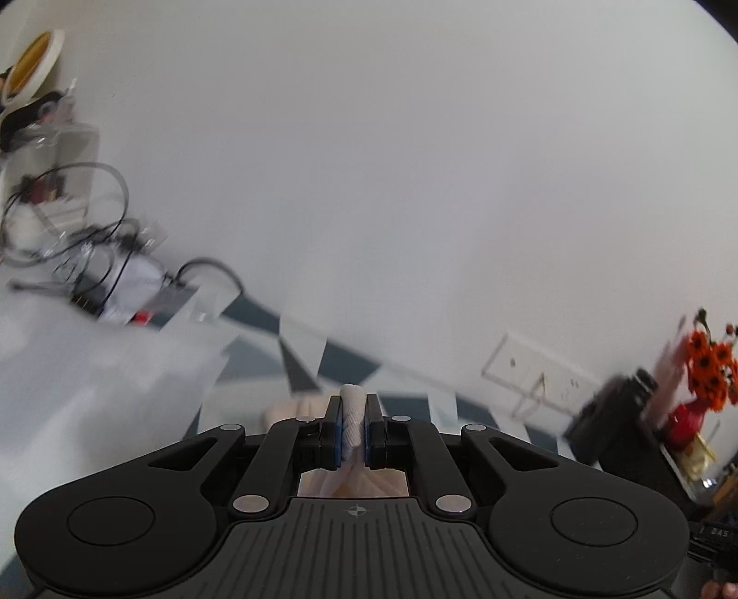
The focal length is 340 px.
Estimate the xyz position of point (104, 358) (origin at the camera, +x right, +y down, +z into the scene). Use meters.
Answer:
(-0.332, 0.048, 0.360)

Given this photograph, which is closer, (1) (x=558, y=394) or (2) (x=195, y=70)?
(2) (x=195, y=70)

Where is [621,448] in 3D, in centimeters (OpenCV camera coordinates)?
(62.9, 30.1, 60.7)

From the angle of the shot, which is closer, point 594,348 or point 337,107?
point 337,107

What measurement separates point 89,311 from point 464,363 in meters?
0.654

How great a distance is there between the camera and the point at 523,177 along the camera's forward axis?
18.99 inches

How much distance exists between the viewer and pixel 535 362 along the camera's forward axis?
615 millimetres

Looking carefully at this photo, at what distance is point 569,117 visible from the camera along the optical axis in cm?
42.6

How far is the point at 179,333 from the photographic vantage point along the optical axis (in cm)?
47.8

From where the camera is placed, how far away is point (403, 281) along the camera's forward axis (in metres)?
0.578

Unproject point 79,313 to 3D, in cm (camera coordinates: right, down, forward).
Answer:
(-41.7, -1.3, 39.2)

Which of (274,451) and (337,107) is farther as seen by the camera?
(337,107)

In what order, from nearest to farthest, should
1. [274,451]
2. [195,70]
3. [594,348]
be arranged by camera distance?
[274,451]
[195,70]
[594,348]

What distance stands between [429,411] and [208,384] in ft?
1.177

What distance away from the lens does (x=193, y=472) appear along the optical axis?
68mm

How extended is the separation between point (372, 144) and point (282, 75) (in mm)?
193

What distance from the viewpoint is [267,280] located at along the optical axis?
598mm

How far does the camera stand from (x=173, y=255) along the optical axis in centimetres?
58.7

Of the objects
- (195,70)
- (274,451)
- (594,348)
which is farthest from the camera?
(594,348)

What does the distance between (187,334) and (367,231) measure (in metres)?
0.328

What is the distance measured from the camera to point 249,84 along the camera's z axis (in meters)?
0.451

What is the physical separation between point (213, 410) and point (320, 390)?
0.171 meters

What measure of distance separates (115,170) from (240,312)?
0.406 meters
